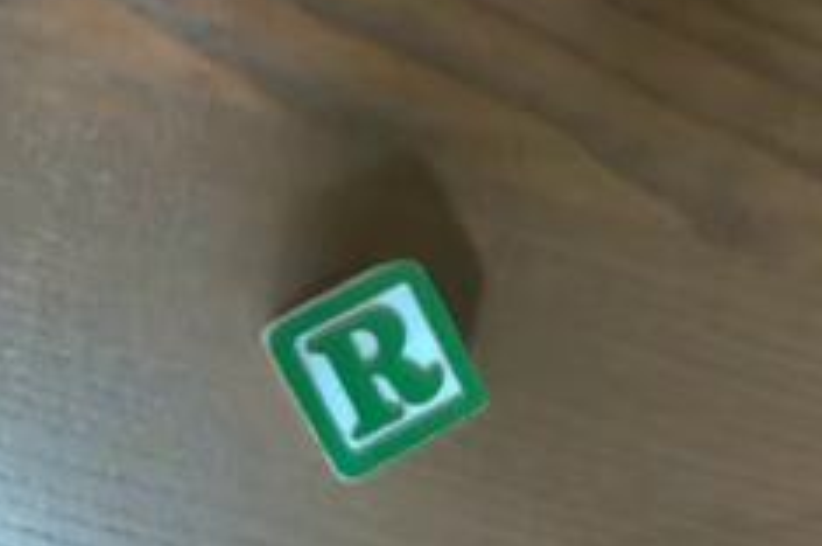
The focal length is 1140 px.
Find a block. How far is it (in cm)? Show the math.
Position in the image: (369, 348)
Endpoints: (335, 290), (421, 446)
Span in pixels = sqrt((421 - 335)^2 + (446 - 290)^2) = 178 px
Actual span: about 3.1 cm
Depth = focal length * actual span / span in pixels = 1140 * 3.1 / 178 = 19.9 cm
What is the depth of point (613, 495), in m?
0.234
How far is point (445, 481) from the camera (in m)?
0.228
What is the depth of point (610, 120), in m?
0.234
